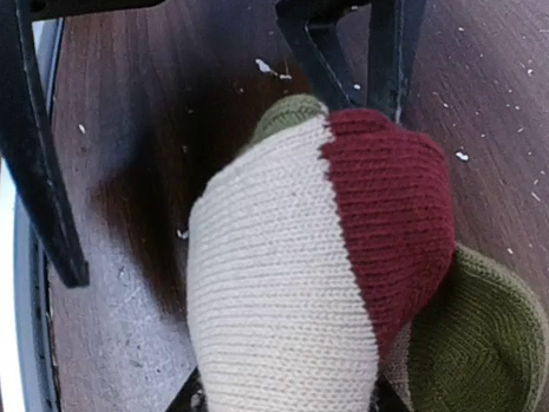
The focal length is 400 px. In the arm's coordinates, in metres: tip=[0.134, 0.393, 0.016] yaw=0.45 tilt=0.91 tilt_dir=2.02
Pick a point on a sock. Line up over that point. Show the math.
Sock: pixel (322, 239)
Spot straight below the gripper: (285, 377)
Offset right in the image ≈ 0.007 m
Offset up in the image ≈ 0.024 m
Image right, in the arm's axes = (cos(yaw), sin(yaw)) = (cos(0.45), sin(0.45)) = (0.900, 0.435)
Image up, in the arm's axes = (-sin(yaw), cos(yaw)) = (-0.435, 0.900)
Move = offset right × image right + offset up × image up = 0.007 × (0.900, 0.435) + 0.024 × (-0.435, 0.900) = (-0.004, 0.025) m
Target = tip + move = (0.134, 0.393) + (-0.004, 0.025) = (0.130, 0.418) m
Length of the move = √((-0.004)² + 0.025²) = 0.025 m
Lined up already (within 0.02 m)? 0.025 ≥ 0.02, so no
